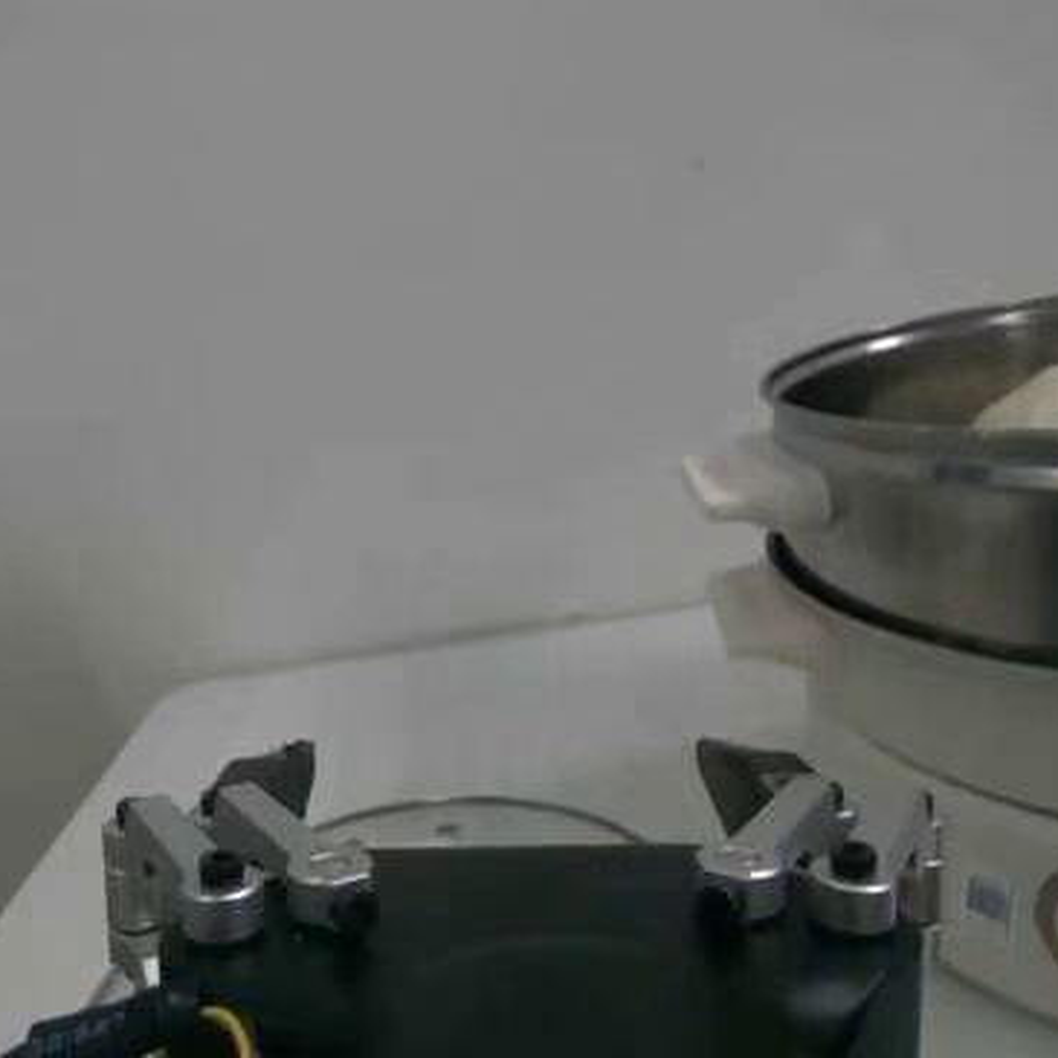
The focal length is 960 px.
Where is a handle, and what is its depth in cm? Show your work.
Position in the image: (755, 485)
Edge pixels: (688, 482), (824, 482)
Size in the image = 824 - 688 = 136 px
Actual size ~ 5.2 cm
Depth = focal length * actual size / size in the image = 960 * 5.2 / 136 = 36.7 cm
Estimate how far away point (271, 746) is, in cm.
65.0
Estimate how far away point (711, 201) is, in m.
0.666
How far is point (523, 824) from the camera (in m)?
0.506
